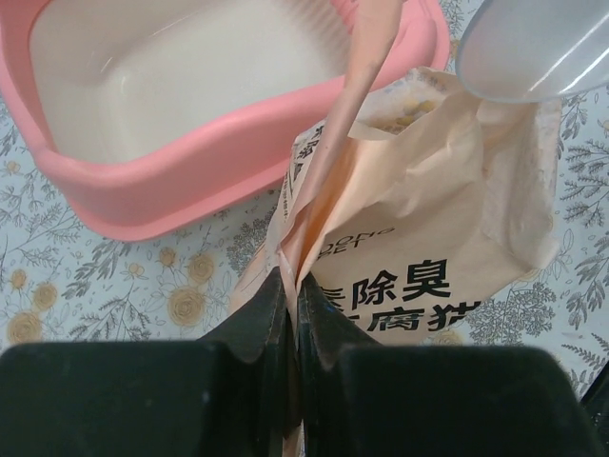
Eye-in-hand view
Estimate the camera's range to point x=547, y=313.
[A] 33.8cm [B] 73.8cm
A
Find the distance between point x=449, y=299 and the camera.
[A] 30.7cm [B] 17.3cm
B
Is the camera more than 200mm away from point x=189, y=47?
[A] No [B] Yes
B
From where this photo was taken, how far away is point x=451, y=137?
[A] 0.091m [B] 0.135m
B
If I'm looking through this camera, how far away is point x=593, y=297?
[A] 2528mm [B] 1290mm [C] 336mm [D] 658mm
C
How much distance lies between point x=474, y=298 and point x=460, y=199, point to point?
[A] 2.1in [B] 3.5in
A
